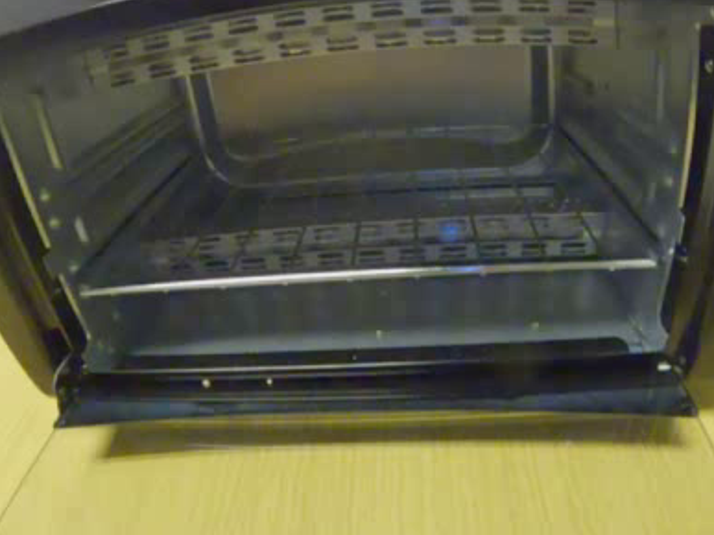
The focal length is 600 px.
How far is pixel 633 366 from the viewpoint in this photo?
21.5 cm

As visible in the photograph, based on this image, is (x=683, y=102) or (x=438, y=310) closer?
(x=683, y=102)

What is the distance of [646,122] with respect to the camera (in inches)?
8.63

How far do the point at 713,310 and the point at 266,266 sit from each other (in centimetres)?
18.4

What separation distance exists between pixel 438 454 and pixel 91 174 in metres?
0.203

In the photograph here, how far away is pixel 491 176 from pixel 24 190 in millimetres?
271

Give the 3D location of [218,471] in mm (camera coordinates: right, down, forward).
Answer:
(-56, 92, 224)

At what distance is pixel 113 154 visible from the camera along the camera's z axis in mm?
271

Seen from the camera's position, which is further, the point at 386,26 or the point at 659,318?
the point at 659,318

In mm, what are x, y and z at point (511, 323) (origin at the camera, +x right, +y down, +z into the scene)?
(63, 25, 240)

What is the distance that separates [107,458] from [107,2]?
205 mm

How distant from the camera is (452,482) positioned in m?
0.208

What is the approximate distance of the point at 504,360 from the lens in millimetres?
220

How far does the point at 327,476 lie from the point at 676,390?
0.461ft

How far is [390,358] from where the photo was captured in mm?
224

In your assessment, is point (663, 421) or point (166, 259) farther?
point (166, 259)

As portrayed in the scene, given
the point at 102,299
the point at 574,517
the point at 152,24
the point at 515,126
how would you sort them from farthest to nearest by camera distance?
the point at 515,126
the point at 102,299
the point at 574,517
the point at 152,24

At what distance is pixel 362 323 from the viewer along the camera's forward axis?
0.809 feet

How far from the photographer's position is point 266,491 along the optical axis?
211 millimetres

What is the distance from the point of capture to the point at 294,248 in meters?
0.286

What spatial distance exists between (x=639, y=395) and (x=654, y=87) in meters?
0.138

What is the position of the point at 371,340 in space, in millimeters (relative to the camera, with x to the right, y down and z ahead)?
(6, 33, 242)

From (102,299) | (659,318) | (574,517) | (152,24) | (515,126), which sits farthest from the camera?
(515,126)
